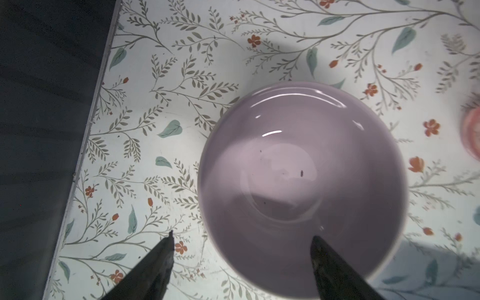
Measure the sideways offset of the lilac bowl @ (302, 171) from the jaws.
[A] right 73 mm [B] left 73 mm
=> A
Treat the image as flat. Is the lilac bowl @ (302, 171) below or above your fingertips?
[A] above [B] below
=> A
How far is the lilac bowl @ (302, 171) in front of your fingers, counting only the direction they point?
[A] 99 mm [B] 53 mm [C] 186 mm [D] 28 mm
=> A
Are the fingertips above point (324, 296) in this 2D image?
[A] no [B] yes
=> B
